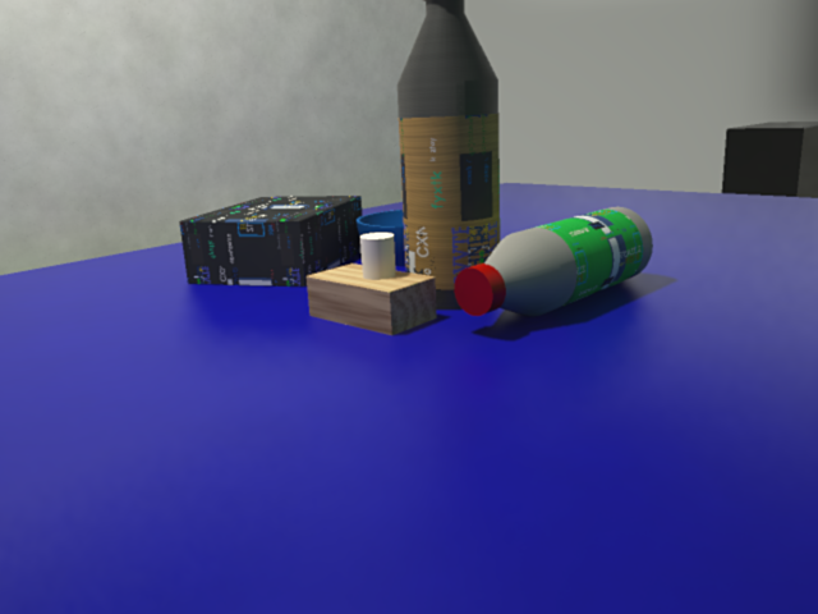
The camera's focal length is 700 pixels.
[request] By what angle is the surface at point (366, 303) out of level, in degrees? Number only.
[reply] 90
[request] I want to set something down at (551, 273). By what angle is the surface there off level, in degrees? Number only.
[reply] 78
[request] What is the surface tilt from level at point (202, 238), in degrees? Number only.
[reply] 90
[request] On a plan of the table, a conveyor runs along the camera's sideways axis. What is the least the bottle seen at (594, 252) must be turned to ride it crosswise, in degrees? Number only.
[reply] 45
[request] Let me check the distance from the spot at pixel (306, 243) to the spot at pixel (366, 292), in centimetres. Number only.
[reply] 14
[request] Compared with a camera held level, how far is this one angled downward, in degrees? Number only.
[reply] 16
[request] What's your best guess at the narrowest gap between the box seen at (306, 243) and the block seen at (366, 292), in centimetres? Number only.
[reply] 7
